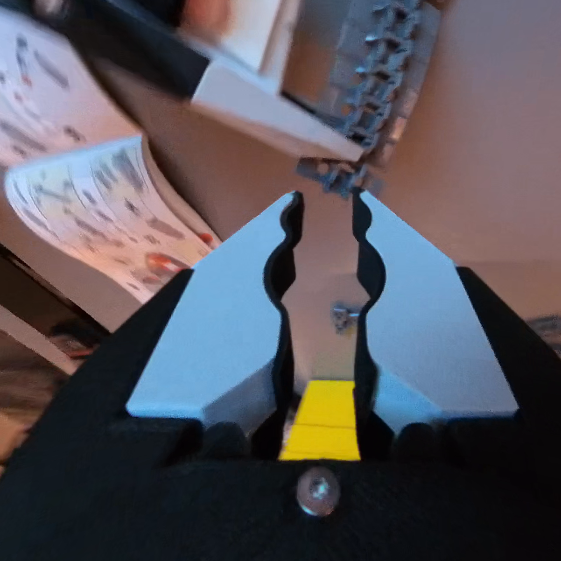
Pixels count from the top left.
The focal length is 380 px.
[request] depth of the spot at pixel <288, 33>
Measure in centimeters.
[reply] 10.9 cm
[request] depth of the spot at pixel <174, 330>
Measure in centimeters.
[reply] 8.4 cm
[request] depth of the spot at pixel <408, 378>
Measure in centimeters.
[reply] 6.9 cm
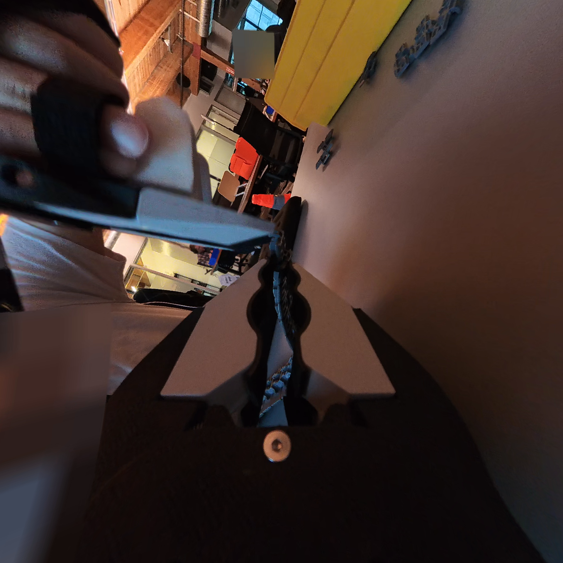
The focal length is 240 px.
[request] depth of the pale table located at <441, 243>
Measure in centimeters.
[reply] 11.0 cm
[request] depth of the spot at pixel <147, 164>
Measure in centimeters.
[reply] 10.7 cm
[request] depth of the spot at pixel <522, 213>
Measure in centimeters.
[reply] 8.4 cm
